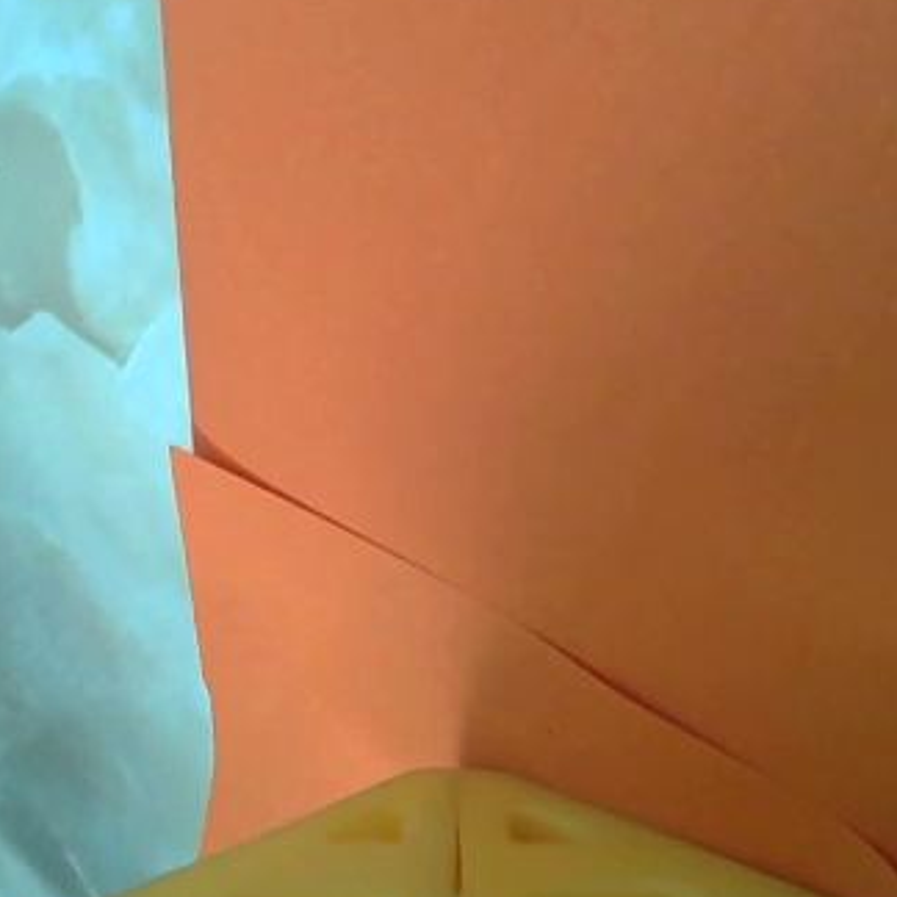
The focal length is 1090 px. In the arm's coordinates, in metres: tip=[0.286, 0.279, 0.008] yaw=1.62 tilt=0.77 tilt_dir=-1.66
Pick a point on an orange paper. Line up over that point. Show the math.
Orange paper: pixel (765, 195)
Where the gripper would land: (482, 814)
Offset right in the picture ≈ 0.023 m
Offset up in the picture ≈ 0.056 m
Picture right, in the arm's axes = (cos(yaw), sin(yaw)) = (cos(1.62), sin(1.62)) = (-0.049, 0.999)
Picture up, in the arm's axes = (-sin(yaw), cos(yaw)) = (-0.999, -0.049)
Move = offset right × picture right + offset up × picture up = 0.023 × (-0.049, 0.999) + 0.056 × (-0.999, -0.049) = (-0.057, 0.020) m
Goal = tip + move = (0.286, 0.279) + (-0.057, 0.020) = (0.229, 0.299) m
Distance to move = √((-0.057)² + 0.020²) = 0.060 m
Lined up already (within 0.02 m)? 0.060 ≥ 0.02, so no
